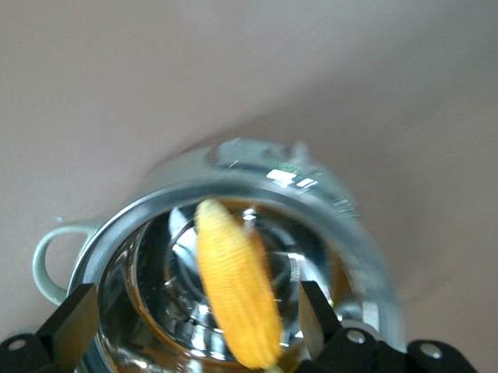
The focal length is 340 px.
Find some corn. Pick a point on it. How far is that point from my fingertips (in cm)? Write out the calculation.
Where the fingertips would meet: pixel (200, 286), depth ≈ 16.4 cm
Corn: pixel (238, 288), depth ≈ 26.4 cm
Ahead = object depth - fingertip depth = 26.4 - 16.4 = 10.0 cm
Right of the fingertips ≈ 2.3 cm
Down from the fingertips ≈ 3.8 cm
Total distance = sqrt(ahead^2 + right^2 + down^2) = sqrt(10.0^2 + 2.3^2 + 3.8^2) = 10.9 cm
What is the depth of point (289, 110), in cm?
33.6
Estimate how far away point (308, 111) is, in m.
0.34
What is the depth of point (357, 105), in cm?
33.0
